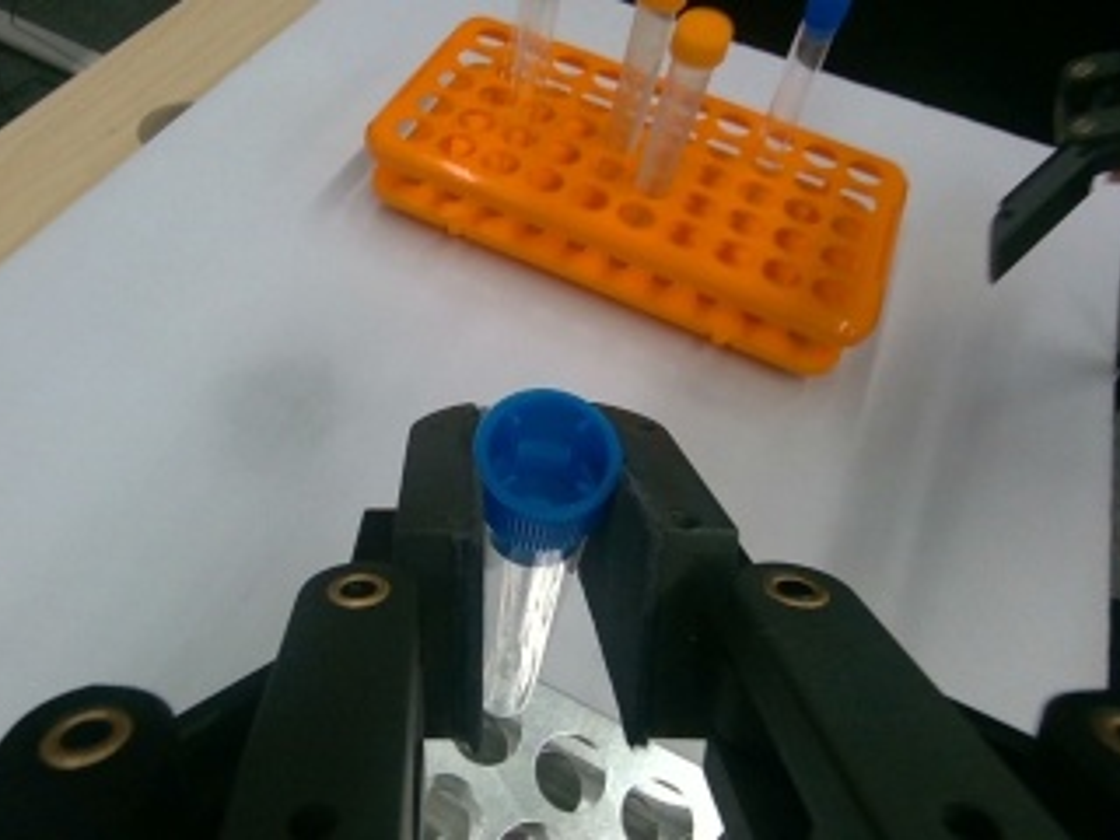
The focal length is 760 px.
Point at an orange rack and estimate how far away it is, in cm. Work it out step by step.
Position in the image: (747, 257)
Opposite edges: (395, 97), (883, 282)
Apparent span = √((883 − 395)² + (282 − 97)²) = 522 px
Actual span ≈ 23.9 cm
Distance from the camera = focal length × actual span ÷ apparent span = 760 × 23.9 ÷ 522 = 34.8 cm
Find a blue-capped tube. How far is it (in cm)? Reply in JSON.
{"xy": [547, 449], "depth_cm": 9.5}
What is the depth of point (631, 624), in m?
0.08
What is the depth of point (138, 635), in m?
0.27
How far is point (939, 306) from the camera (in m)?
0.39
